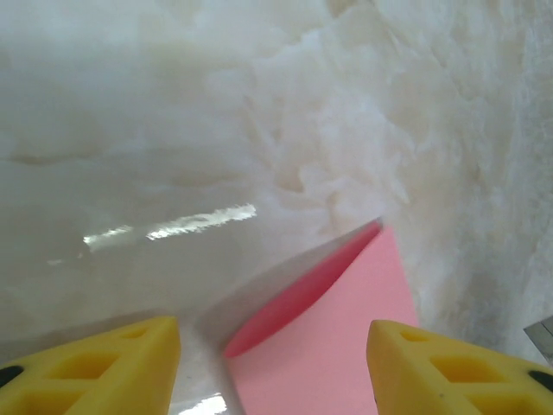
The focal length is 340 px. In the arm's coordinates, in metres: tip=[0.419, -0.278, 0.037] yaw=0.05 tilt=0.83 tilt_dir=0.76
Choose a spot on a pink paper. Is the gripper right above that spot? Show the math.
Pink paper: pixel (296, 358)
Going straight down, the gripper lands at: (235, 319)
Offset right in the picture ≈ 0.026 m
Offset up in the picture ≈ -0.018 m
Picture right, in the arm's axes = (cos(yaw), sin(yaw)) = (cos(0.05), sin(0.05)) = (0.999, 0.050)
Picture up, in the arm's axes = (-sin(yaw), cos(yaw)) = (-0.050, 0.999)
Move = offset right × picture right + offset up × picture up = 0.026 × (0.999, 0.050) + (-0.018) × (-0.050, 0.999) = (0.027, -0.017) m
New position = tip + move = (0.419, -0.278) + (0.027, -0.017) = (0.446, -0.295) m
Distance to move = √(0.027² + (-0.017)²) = 0.032 m
Lined up (within 0.02 m)? 0.032 ≥ 0.02, so no
